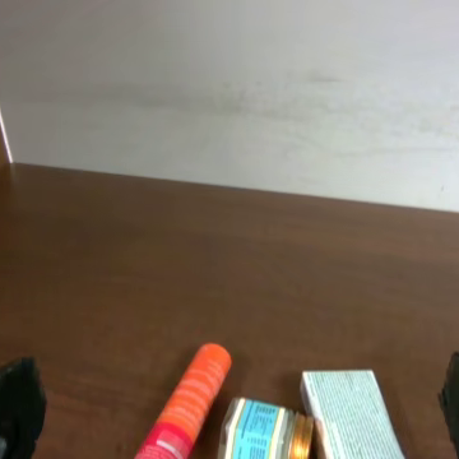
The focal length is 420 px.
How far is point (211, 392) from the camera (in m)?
0.279
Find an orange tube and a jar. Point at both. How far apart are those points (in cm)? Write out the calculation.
Orange tube: at (174, 434), depth ~ 24.3 cm
Jar: at (267, 432), depth ~ 23.8 cm
Difference across the image ~ 5.5 cm
Depth difference = 24.3 - 23.8 = 0.5 cm
Total distance = sqrt(difference across the image**2 + depth difference**2) = sqrt(5.5**2 + 0.5**2) = 5.5 cm
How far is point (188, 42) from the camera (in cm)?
56.7
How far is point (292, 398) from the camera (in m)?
0.305
